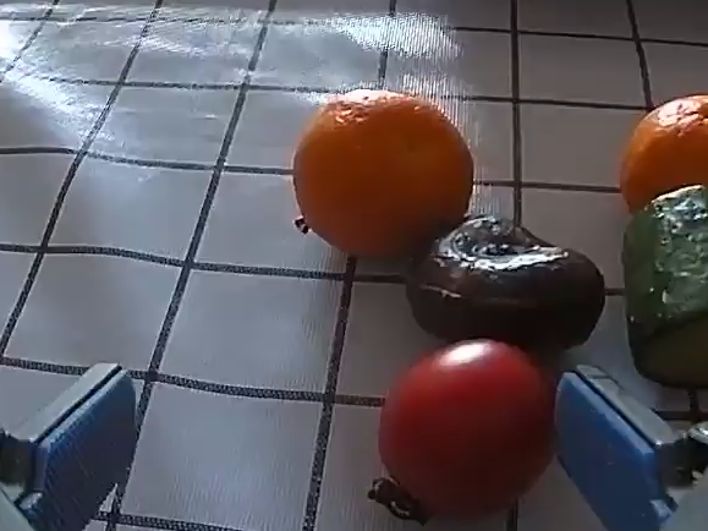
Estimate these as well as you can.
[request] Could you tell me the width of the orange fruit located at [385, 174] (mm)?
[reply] 42 millimeters
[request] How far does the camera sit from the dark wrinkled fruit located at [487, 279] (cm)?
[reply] 18.5 centimeters
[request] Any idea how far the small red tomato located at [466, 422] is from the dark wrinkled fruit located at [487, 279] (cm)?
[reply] 3.6 centimeters
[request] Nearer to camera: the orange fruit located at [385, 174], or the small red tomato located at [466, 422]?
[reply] The small red tomato
